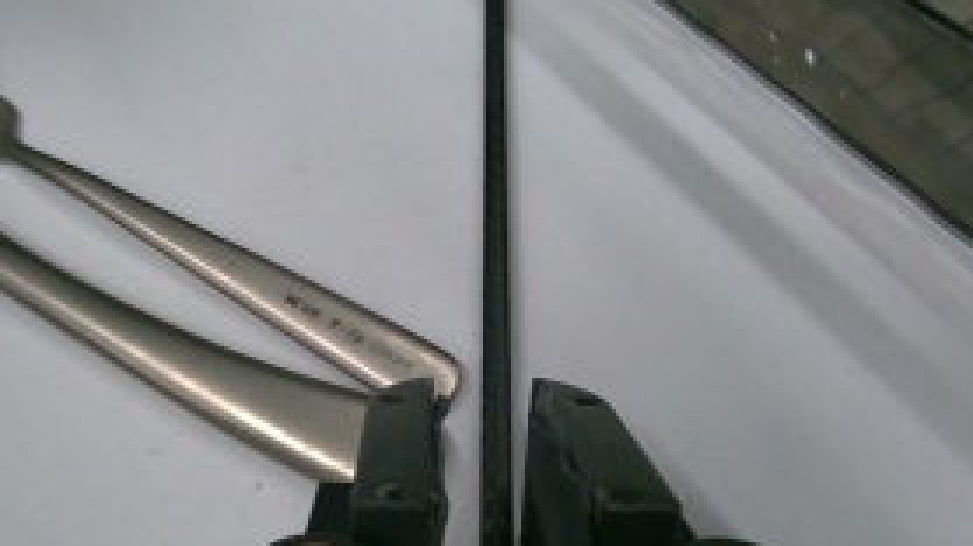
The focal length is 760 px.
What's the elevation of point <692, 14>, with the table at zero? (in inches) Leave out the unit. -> 0.0
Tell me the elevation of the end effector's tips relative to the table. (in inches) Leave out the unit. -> 0.8
